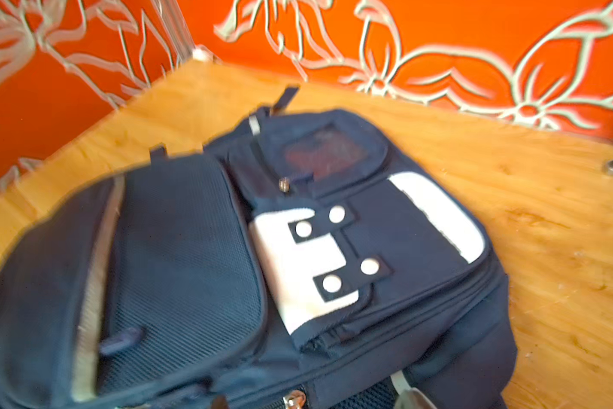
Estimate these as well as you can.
Measuring sideways from the silver reflective strip at pixel x=87, y=337, which edge of the frame, right or left, could a ruler reach in the shortest distance? Left
Suppose someone nudged the silver reflective strip at pixel x=87, y=337 farther from the gripper. In the camera's view, would it shift left or right? Left
